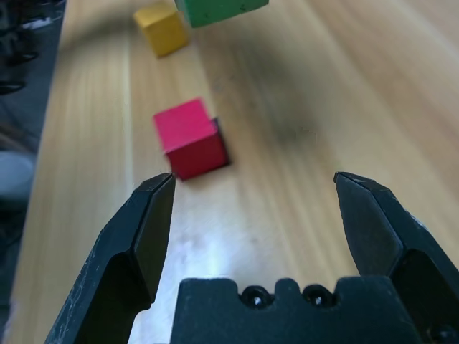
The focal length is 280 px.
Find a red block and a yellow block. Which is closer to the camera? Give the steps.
Red block: pixel (191, 142), depth ≈ 19.7 cm
Yellow block: pixel (158, 21), depth ≈ 28.9 cm
Compare the depths: 19.7 < 28.9
Answer: red block
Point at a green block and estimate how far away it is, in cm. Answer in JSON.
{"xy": [201, 12], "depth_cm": 13.9}
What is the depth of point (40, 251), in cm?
20.6
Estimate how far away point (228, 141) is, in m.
0.240
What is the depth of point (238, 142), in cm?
23.7
